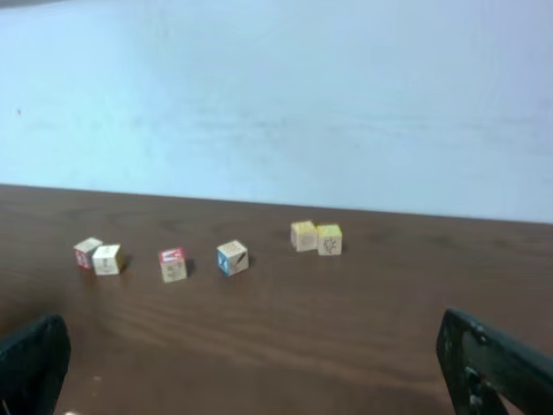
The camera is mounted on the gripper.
sideways move needed to align with the red-faced cube @ (x=173, y=255), in cm? Answer in JSON. Positive means right. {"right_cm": -9.4}
How deep is the red-faced cube @ (x=173, y=255) relative to the fingertips, in the gripper's pointing direction, in cm? Answer in JSON. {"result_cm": 33.2}
